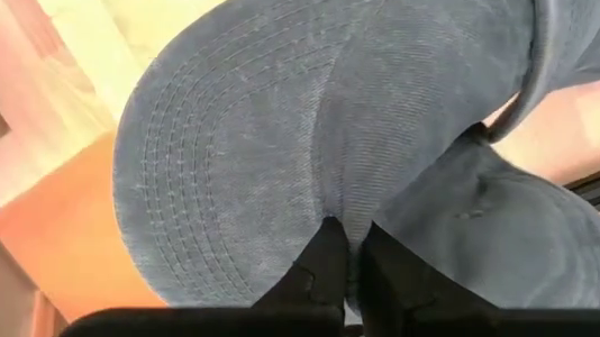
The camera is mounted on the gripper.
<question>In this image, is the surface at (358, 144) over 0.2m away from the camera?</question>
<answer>No</answer>
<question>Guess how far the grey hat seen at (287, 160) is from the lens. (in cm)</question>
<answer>Around 11.5cm.</answer>
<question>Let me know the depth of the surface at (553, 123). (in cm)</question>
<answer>26.8cm from the camera.</answer>
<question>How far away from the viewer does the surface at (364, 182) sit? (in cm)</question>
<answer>Maybe 10.3cm.</answer>
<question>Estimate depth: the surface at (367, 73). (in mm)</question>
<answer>The camera is 103mm from the surface at (367, 73).</answer>
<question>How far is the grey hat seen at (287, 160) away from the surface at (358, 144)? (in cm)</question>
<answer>They're about 2.4cm apart.</answer>
